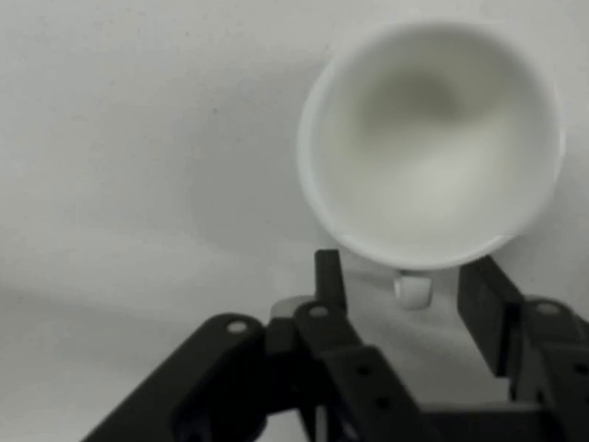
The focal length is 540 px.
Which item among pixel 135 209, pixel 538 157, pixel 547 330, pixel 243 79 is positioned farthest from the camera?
pixel 135 209

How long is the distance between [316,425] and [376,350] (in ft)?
0.07

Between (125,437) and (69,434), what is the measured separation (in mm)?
176

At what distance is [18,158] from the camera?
0.625 ft

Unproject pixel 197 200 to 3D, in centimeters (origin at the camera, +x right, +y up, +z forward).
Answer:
(-3.3, 0.7, 19.0)

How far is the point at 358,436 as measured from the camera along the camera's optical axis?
8.2cm

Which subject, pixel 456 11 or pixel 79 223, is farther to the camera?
pixel 79 223

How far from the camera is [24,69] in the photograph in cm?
17.8

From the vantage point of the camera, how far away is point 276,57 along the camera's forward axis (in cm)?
16.9

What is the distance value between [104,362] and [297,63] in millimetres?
141

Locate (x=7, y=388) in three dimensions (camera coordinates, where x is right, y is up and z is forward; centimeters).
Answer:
(-12.0, -7.0, 23.2)

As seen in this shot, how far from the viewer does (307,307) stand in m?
0.13

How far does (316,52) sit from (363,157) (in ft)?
0.12

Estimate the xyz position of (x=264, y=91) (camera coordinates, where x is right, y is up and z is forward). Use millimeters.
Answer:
(-9, 41, 173)

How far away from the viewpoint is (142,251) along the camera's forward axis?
200mm

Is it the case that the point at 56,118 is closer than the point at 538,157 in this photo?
No

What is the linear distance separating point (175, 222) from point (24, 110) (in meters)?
0.06

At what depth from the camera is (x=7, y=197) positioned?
197 millimetres

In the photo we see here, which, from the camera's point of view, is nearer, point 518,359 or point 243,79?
point 518,359

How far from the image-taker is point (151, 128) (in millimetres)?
182

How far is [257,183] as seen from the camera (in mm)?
185

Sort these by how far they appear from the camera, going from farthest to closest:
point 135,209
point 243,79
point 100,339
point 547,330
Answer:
point 100,339, point 135,209, point 243,79, point 547,330

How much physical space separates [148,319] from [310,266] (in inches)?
2.65
